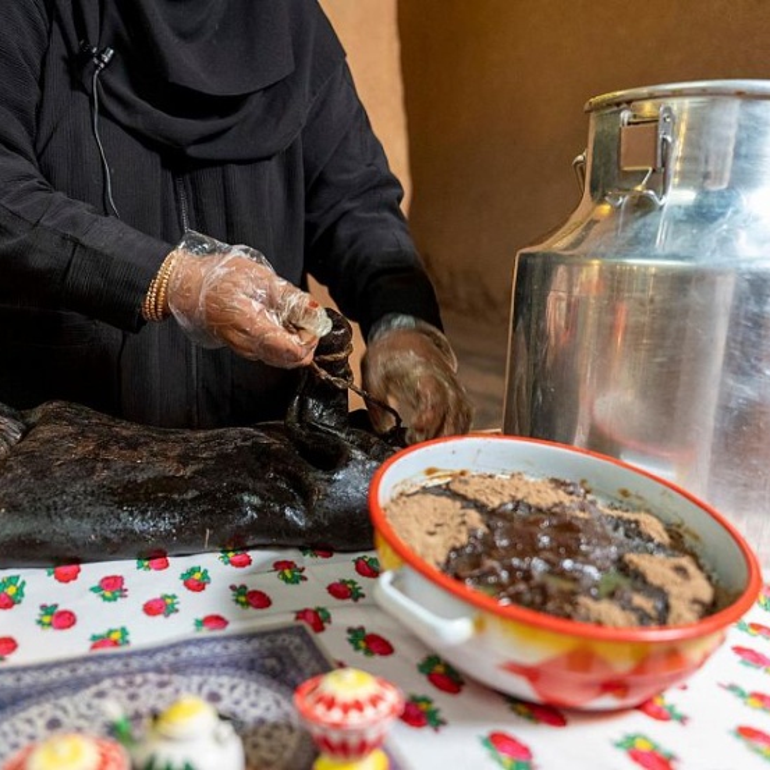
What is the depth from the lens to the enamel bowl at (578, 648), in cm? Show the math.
Opposite edges: (371, 481), (751, 609)
Physical size across the line of sight ≈ 28.3 cm
Size in pixels = √((751 - 371)² + (609 - 481)²) = 401 px
Focal length ≈ 720 px
Depth = focal length × physical size / size in pixels = 720 × 28.3 / 401 = 50.8 cm
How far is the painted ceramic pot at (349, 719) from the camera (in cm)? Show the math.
Opposite edges: (293, 703), (405, 703)
Physical size across the line of sight ≈ 7.1 cm
Size in pixels = 405 - 293 = 112 px
Depth = focal length × physical size / size in pixels = 720 × 7.1 / 112 = 45.6 cm
